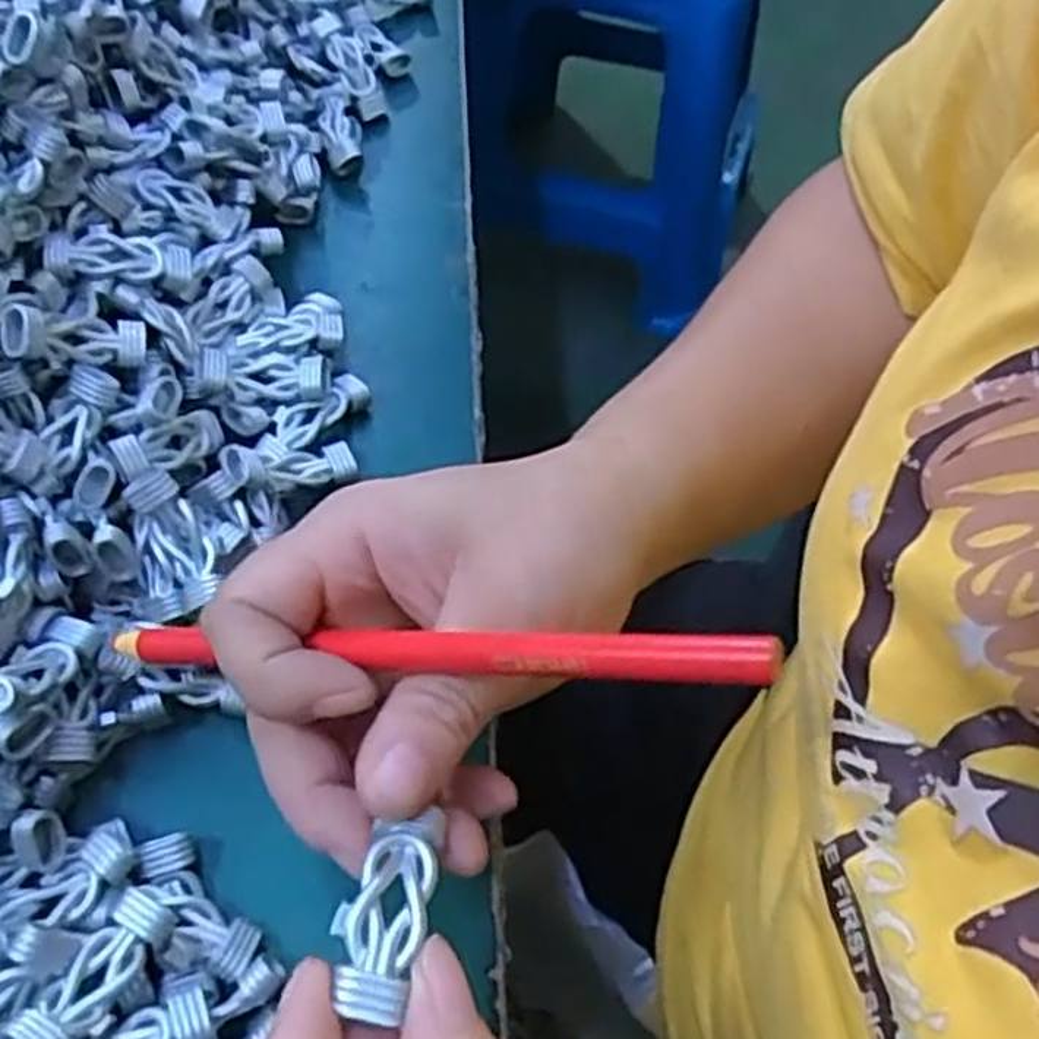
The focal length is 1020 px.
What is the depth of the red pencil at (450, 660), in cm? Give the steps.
Edge pixels: (113, 639), (783, 664)
True size across the line of sight ≈ 14.7 cm
Size in pixels = √((783 − 113)² + (664 − 639)²) = 670 px
Depth = focal length × true size ÷ size in pixels = 1020 × 14.7 ÷ 670 = 22.4 cm
